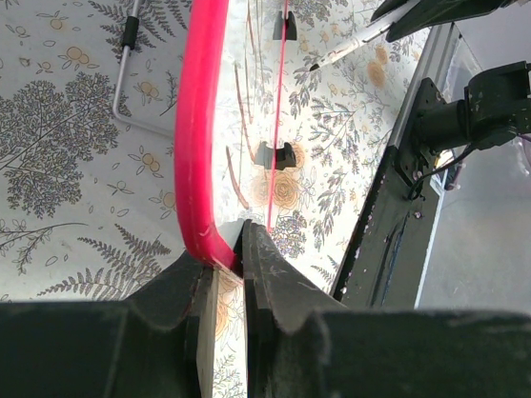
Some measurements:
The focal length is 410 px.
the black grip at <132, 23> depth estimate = 33.3 cm
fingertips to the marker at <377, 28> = 19.1 cm
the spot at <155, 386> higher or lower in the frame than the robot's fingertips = lower
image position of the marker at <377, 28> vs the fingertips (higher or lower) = higher
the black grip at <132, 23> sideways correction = 8.6 cm to the left
